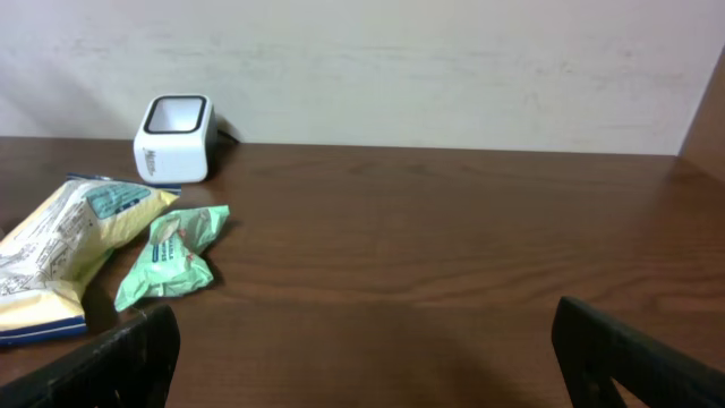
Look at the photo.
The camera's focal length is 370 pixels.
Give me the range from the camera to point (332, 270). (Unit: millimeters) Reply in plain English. The distance from the camera to point (332, 270) is 352 mm.
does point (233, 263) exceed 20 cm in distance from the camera yes
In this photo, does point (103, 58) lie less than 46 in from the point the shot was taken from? yes
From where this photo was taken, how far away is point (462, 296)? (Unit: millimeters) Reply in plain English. Seen from the camera, point (462, 296) lies at a depth of 327 mm.
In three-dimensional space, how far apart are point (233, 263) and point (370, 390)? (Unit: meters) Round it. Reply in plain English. As the crow flies, point (233, 263) to point (370, 390) is 0.18 m.
